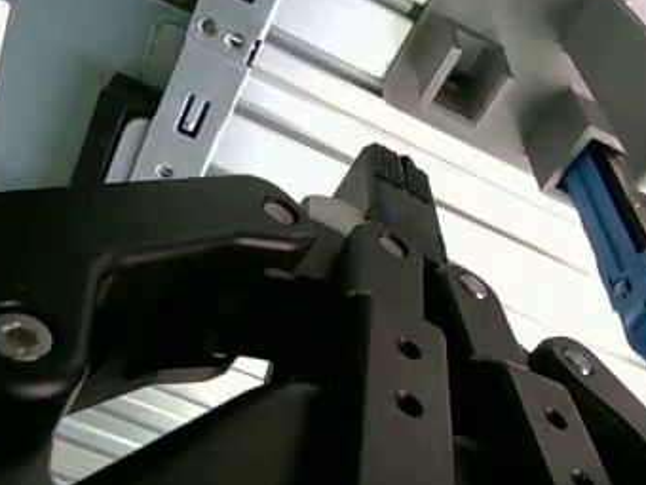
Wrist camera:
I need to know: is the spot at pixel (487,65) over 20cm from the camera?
yep
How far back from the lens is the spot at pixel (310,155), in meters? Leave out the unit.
0.384
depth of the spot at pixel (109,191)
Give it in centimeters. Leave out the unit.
10.0
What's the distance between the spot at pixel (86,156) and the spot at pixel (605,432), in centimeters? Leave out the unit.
14.6
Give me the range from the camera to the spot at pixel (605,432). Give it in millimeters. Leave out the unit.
108
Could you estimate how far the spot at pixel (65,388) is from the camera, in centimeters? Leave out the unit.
7.1
